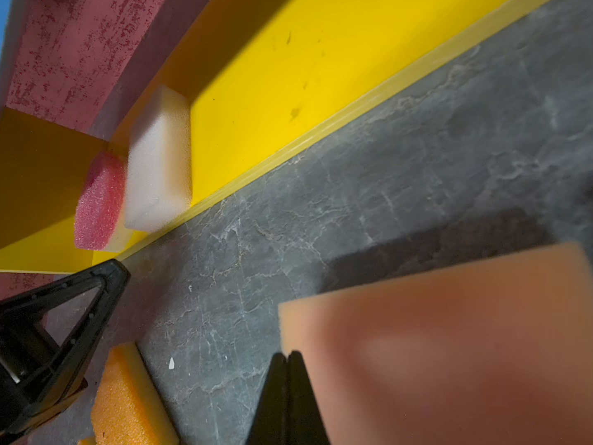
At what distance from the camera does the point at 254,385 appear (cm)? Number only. 16.7
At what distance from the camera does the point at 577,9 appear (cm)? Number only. 10.0
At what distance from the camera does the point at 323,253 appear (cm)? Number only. 15.1
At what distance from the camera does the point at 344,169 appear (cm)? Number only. 15.0
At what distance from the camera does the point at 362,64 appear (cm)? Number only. 13.8
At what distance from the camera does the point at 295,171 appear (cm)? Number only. 17.3
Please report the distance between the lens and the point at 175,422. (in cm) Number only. 21.1
